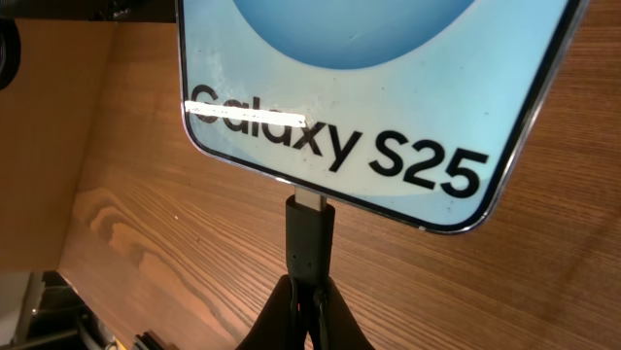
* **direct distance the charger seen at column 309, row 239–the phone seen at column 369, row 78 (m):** 0.045
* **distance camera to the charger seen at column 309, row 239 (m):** 0.083
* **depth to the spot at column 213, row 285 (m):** 0.446
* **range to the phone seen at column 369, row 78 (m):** 0.055
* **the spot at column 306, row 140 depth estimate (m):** 0.064
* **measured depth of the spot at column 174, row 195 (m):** 0.519
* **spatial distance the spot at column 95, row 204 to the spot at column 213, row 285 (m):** 0.404
